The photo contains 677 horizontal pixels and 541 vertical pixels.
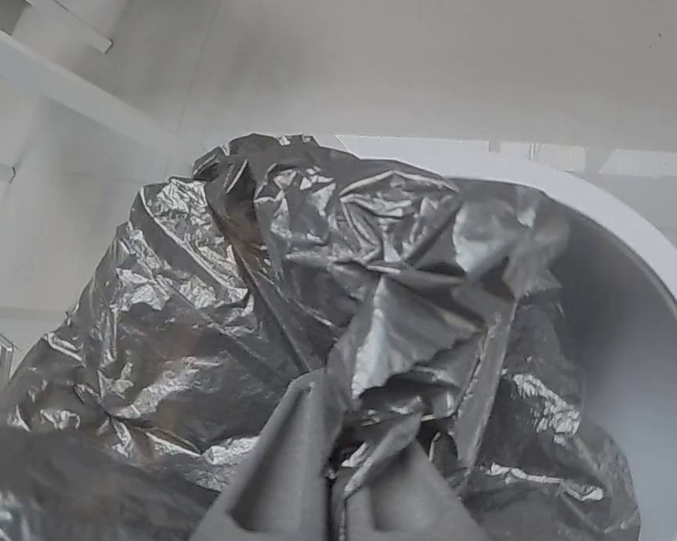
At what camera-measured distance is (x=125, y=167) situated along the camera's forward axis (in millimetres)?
548

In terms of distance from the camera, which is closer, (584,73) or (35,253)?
(584,73)

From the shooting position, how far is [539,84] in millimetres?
364

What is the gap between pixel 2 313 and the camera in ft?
1.512

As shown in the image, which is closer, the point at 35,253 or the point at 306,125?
the point at 306,125

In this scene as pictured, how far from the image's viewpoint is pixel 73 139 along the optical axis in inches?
23.72

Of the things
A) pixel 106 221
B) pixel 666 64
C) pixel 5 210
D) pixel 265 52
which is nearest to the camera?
pixel 666 64

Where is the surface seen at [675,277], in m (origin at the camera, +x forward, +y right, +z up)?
(0.120, 0.117, -0.009)

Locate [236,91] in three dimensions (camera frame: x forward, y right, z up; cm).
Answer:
(49.1, -13.7, 23.2)

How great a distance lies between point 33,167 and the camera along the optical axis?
63.8cm

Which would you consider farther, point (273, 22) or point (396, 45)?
point (273, 22)

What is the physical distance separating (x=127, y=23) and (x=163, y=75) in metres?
0.199

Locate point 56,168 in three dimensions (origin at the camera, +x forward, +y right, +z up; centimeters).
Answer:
(61.2, -50.3, 15.5)

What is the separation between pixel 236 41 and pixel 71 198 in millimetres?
375

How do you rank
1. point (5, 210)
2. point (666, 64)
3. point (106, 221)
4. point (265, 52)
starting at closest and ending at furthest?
point (666, 64) → point (265, 52) → point (106, 221) → point (5, 210)

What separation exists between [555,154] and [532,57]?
11.2cm

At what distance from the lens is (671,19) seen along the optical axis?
0.312 metres

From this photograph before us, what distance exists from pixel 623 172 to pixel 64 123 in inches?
33.46

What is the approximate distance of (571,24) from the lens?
352 millimetres

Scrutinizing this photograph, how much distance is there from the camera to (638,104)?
0.329 m

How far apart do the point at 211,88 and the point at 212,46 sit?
0.252 feet

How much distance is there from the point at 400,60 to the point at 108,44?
1.833 feet

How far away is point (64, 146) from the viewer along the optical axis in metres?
0.610
